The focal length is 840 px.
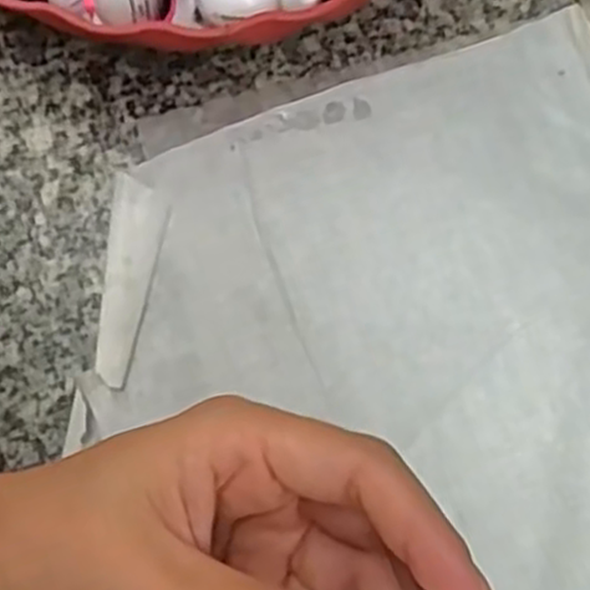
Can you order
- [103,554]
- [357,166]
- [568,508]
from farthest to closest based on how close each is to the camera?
[357,166], [568,508], [103,554]

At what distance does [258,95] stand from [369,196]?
56mm

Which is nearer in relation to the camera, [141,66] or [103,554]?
[103,554]

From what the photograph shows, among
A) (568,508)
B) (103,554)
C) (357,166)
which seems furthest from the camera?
(357,166)

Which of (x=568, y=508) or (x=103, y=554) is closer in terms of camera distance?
(x=103, y=554)

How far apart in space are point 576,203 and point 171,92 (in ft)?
0.476

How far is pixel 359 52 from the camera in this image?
0.993 ft

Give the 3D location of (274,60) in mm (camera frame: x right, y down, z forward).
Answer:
(-7, -83, 302)

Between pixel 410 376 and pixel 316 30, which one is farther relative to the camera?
pixel 316 30

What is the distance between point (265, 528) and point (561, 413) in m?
0.112

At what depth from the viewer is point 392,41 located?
0.304 m

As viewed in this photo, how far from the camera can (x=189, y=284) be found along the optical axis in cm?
27.4

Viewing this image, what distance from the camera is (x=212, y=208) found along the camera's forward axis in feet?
0.915

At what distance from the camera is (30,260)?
0.284 m

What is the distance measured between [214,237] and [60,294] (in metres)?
0.055

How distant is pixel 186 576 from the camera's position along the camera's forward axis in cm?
17.4

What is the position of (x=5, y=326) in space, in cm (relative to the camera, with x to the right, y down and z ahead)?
(-9.4, 1.1, 27.8)

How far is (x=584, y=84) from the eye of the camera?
0.969ft

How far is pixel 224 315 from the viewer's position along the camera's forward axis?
271 mm

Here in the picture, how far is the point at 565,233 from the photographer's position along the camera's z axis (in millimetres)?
278

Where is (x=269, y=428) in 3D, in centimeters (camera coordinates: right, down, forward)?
(-0.6, 3.0, 18.5)

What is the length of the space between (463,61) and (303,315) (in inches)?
4.22

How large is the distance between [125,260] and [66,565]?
0.387 feet
